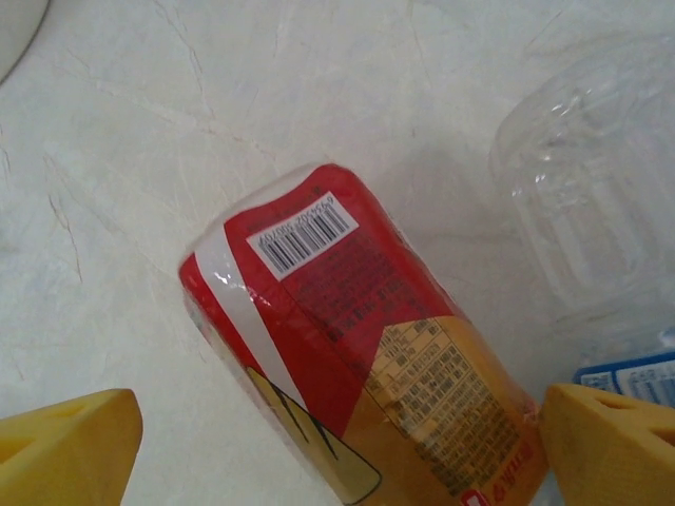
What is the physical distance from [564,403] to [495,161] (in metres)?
0.103

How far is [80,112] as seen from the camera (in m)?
0.213

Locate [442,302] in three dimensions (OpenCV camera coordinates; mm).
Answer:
(26, 11, 97)

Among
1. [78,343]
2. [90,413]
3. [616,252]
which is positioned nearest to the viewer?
[90,413]

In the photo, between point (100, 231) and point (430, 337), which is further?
point (100, 231)

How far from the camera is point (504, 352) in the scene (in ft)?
0.460

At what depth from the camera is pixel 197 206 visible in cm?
18.2

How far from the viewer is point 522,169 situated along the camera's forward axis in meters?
0.158

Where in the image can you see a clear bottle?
[592,211]

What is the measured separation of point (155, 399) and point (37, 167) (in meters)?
0.138

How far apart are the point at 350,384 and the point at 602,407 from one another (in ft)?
0.158

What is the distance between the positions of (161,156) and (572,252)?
17.8cm

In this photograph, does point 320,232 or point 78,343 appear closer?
point 320,232

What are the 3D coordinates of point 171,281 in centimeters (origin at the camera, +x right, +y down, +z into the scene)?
(-6.8, 1.2, 17.4)

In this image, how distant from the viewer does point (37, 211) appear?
0.655 feet

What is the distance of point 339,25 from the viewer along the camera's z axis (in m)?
0.197

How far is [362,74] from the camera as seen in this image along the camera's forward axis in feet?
0.609

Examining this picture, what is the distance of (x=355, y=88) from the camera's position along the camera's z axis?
184 mm
